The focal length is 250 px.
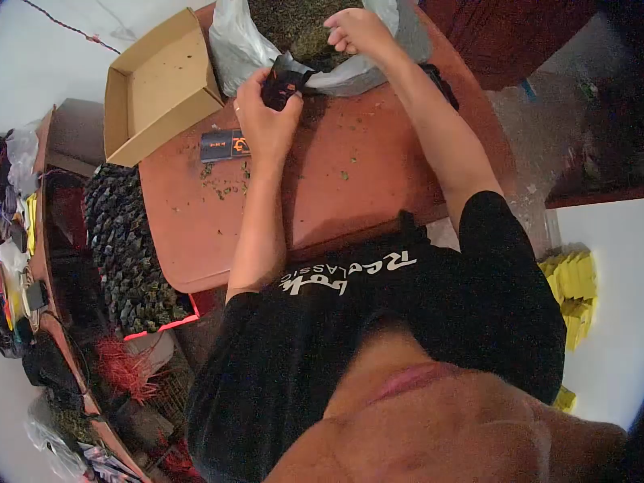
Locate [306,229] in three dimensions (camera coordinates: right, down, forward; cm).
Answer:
(-2.5, -2.0, 40.2)

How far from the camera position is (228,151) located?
39.9 centimetres

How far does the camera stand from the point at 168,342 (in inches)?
38.09

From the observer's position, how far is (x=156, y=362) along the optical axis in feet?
2.729

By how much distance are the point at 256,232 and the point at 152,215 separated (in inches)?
11.33

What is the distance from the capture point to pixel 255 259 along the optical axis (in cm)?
35.3

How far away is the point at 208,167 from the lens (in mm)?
405

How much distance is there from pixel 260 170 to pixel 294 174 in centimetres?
9.3

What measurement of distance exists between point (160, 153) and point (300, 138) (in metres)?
0.303

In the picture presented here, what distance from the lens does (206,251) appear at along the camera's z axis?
42.5 centimetres

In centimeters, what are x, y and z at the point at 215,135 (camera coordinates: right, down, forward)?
(-19.4, -19.9, 40.1)

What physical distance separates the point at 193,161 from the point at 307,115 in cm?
22.9

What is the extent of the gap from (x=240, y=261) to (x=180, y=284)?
209 mm

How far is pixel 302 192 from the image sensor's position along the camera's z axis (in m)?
0.399

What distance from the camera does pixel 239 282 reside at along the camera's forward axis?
35.6cm

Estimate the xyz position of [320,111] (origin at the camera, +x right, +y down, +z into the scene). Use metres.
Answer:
(0.002, -0.225, 0.387)

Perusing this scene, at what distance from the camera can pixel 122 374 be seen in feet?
2.154
